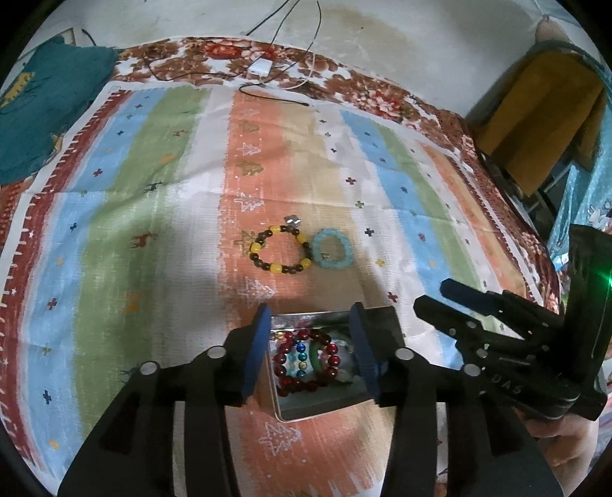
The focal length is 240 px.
The range from the camera to point (225,377) is 0.065 m.
The straight-line distance between the striped cloth @ (152,190) and point (456,406) is 0.363 m.
The camera is separated from point (201,76) by 0.482 m.
The small metal tin @ (329,316) sits 0.221 m from the camera.
From where the picture was taken, the white charger @ (260,69) is about 0.581 m away.
In this photo, of point (467,187) and the striped cloth @ (152,190), the more distant one is point (467,187).
The z-distance from the camera to point (191,139) is 0.349 m.
